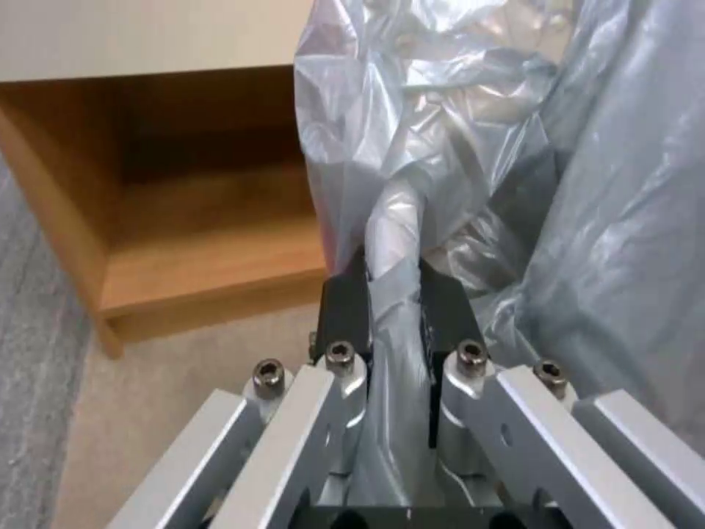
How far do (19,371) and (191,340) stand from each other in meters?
0.203

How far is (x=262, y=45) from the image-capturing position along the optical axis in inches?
12.24

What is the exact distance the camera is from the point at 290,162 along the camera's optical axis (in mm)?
612

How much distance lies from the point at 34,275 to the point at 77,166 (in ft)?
0.724

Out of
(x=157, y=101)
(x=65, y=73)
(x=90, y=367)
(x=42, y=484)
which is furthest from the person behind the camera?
(x=157, y=101)

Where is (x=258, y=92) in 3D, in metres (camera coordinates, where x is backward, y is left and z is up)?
(-0.627, 0.163, 0.224)

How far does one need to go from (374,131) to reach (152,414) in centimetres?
42.9

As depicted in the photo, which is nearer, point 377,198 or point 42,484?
point 377,198

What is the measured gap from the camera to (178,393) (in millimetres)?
440

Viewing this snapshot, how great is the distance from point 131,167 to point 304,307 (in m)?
0.327

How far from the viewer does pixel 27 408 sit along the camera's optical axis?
0.418 m

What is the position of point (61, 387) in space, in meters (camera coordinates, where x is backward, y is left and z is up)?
(-0.435, 0.356, -0.114)

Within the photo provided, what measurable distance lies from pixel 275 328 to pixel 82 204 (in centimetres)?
25.1

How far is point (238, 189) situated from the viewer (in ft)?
1.839

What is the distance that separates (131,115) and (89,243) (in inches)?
9.60

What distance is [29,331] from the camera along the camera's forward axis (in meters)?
0.473

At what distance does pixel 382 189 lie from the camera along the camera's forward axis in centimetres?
11.5

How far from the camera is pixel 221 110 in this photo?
625 millimetres

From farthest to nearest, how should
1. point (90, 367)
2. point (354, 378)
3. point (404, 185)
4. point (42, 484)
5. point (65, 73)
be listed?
point (90, 367) > point (42, 484) > point (65, 73) > point (404, 185) > point (354, 378)

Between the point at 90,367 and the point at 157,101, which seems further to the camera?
the point at 157,101

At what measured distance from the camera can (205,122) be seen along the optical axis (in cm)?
62.8

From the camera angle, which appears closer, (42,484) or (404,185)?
(404,185)

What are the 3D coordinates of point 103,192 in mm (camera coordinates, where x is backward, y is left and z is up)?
(-466, 326, 70)
